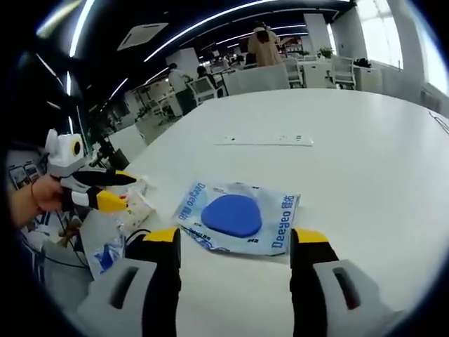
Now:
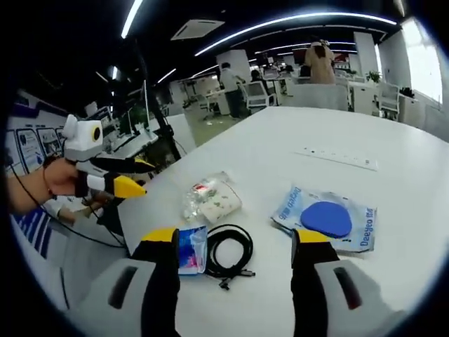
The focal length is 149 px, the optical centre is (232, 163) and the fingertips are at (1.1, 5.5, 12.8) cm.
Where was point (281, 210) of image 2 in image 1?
[180, 210]
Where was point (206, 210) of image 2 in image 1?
[123, 218]
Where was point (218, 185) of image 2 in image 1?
[132, 193]
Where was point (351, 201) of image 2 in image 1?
[263, 190]
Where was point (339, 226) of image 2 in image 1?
[244, 223]
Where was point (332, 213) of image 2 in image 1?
[237, 208]
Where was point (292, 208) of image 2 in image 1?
[192, 207]
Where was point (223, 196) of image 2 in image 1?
[133, 203]
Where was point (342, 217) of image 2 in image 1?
[248, 211]
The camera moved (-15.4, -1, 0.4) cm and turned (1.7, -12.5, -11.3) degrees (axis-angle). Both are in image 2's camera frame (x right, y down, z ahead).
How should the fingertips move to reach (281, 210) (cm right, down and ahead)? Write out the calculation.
In image 1: (180, 210)
Lens distortion: too large to triangulate
Depth by eye ≈ 27.3 cm
Right of the camera ≈ 9.8 cm
Down from the camera ≈ 9.4 cm
Offset = (right, down, depth) - fingertips = (9.8, 9.4, 27.3) - (1.1, 5.5, 12.8) = (8.7, 3.9, 14.5) cm
Would the fingertips close on that exact spot? no
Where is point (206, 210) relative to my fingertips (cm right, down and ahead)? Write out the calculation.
In image 1: (123, 218)
Lens distortion: too large to triangulate
Depth by eye ≈ 29.2 cm
Right of the camera ≈ -5.3 cm
Down from the camera ≈ 9.6 cm
Offset = (right, down, depth) - fingertips = (-5.3, 9.6, 29.2) - (1.1, 5.5, 12.8) = (-6.4, 4.1, 16.4) cm
Would the fingertips close on that exact spot? no
